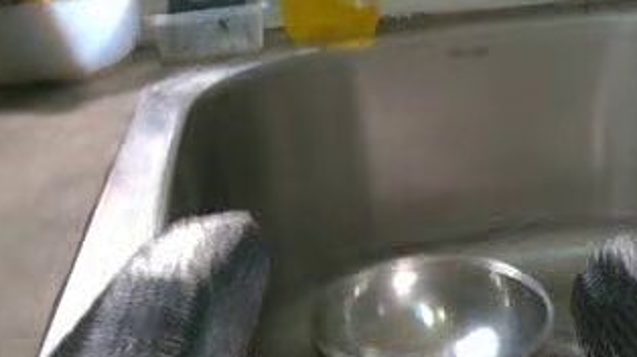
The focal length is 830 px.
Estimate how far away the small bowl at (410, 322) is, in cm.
51.2
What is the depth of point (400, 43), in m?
0.614
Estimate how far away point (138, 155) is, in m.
0.390
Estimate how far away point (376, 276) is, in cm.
56.6
